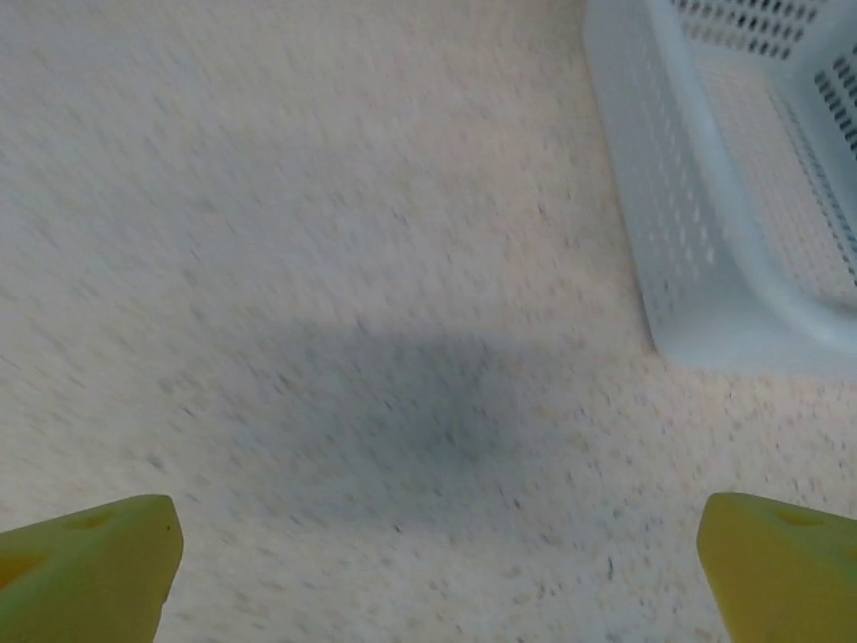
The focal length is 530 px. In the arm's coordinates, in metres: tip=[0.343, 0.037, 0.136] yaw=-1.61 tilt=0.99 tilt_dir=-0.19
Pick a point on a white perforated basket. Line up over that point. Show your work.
White perforated basket: pixel (670, 228)
Going straight down, the gripper lands at: (369, 577)
Error right in the image: about 0.127 m
Error up in the image: about 0.143 m
Image right, in the arm's axes = (cos(yaw), sin(yaw)) = (cos(-1.61), sin(-1.61)) = (-0.039, -0.999)
Image up, in the arm's axes = (-sin(yaw), cos(yaw)) = (0.999, -0.039)
Move = error right * image right + error up * image up = 0.127 * (-0.039, -0.999) + 0.143 * (0.999, -0.039) = (0.138, -0.132) m
Target = tip + move = (0.343, 0.037) + (0.138, -0.132) = (0.481, -0.095) m
Length of the move = sqrt(0.138^2 + (-0.132)^2) = 0.191 m
Lined up already (within 0.02 m)? 0.191 >= 0.02, so no
